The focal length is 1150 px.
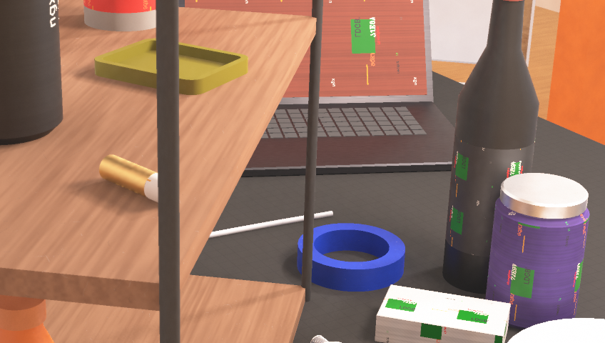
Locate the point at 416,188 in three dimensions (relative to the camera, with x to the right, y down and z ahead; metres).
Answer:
(0.135, 0.020, 1.368)

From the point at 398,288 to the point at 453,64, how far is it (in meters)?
3.480

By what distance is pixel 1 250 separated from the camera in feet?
1.806

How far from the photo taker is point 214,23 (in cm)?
96.1

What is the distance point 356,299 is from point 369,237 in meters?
0.106

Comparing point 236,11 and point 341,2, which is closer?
point 236,11

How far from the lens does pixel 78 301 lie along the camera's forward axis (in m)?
0.534

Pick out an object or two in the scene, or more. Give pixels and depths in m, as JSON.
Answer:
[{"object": "jar", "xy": [538, 248], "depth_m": 1.020}]

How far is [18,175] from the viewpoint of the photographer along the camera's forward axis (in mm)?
638

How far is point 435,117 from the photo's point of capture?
157.5cm

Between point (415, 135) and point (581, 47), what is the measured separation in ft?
5.556

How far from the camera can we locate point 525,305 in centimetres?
104.2

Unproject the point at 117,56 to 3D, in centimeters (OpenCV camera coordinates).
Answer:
(-13.4, -8.3, 83.5)

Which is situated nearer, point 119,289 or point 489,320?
point 119,289

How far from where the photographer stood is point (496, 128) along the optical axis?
1059mm

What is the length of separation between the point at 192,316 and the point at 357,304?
163mm

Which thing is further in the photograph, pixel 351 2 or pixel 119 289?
pixel 351 2

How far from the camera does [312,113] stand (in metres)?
1.025
